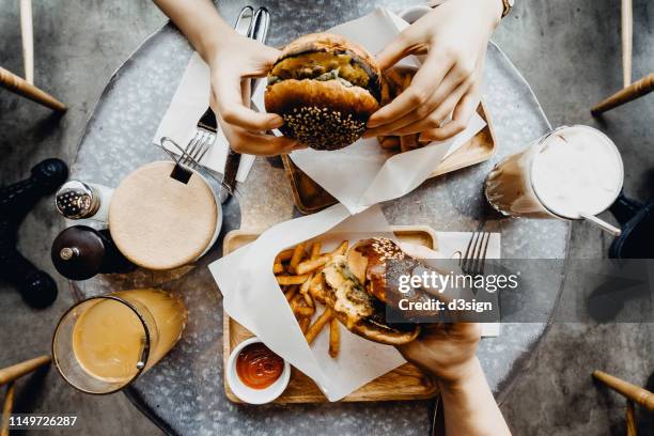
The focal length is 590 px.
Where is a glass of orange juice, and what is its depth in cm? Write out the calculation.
Pixel: (117, 338)
Edge pixels: (57, 367), (184, 306)
Size in the image = √((184 − 57)² + (367 − 306)²) = 141 px
Real size ≈ 13.7 cm
Depth = focal length × real size / size in the image = 590 × 13.7 / 141 = 57.3 cm
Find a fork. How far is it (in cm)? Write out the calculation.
Pixel: (209, 115)
Edge pixels: (190, 167), (250, 6)
Size in the image = √((250 − 190)² + (167 − 6)²) = 172 px
Real size ≈ 17.5 cm
Depth = focal length × real size / size in the image = 590 × 17.5 / 172 = 60.0 cm
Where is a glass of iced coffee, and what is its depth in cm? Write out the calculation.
Pixel: (558, 176)
Edge pixels: (485, 193), (621, 161)
Size in the image = √((621 − 485)² + (193 − 161)²) = 140 px
Real size ≈ 13.7 cm
Depth = focal length × real size / size in the image = 590 × 13.7 / 140 = 57.7 cm
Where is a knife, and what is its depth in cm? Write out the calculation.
Pixel: (261, 36)
Edge pixels: (224, 201), (259, 9)
Size in the image = √((259 − 224)² + (201 − 9)²) = 195 px
Real size ≈ 20.0 cm
Depth = focal length × real size / size in the image = 590 × 20.0 / 195 = 60.5 cm
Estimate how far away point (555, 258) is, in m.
0.635
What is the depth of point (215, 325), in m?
0.620
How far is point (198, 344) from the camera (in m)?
0.618
